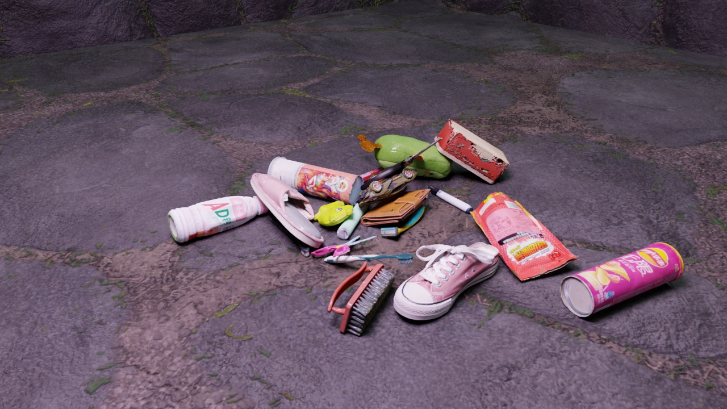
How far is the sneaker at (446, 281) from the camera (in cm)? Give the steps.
Edge pixels: (396, 313), (483, 242)
True size across the view: about 19.0 cm
Apparent size = sqrt((483 - 396)^2 + (313 - 242)^2) = 112 px
Focal length: about 520 px
Depth = focal length * true size / apparent size = 520 * 19.0 / 112 = 88.2 cm
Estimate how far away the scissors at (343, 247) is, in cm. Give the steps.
Edge pixels: (313, 256), (376, 236)
True size across the view: about 12.5 cm
Apparent size = sqrt((376 - 313)^2 + (256 - 236)^2) = 66 px
Depth = focal length * true size / apparent size = 520 * 12.5 / 66 = 98.5 cm
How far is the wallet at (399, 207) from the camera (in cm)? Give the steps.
Edge pixels: (360, 221), (429, 192)
True size across the view: about 15.8 cm
Apparent size = sqrt((429 - 360)^2 + (221 - 192)^2) = 75 px
Depth = focal length * true size / apparent size = 520 * 15.8 / 75 = 109.5 cm
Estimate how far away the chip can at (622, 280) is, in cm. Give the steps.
Edge pixels: (563, 302), (680, 255)
True size across the view: about 21.3 cm
Apparent size = sqrt((680 - 563)^2 + (302 - 255)^2) = 126 px
Depth = focal length * true size / apparent size = 520 * 21.3 / 126 = 87.9 cm
